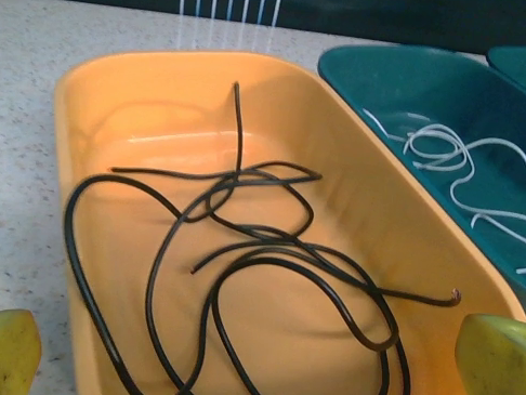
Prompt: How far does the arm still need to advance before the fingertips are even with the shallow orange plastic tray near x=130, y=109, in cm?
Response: 19.6 cm

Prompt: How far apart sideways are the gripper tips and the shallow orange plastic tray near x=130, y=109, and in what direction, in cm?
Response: left: 7.6 cm

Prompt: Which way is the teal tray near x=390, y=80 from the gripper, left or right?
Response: right

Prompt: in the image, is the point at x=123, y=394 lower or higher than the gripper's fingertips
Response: lower

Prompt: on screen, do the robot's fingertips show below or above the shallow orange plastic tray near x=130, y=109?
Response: below

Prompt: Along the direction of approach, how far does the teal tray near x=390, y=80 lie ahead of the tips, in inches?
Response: 11.4 in

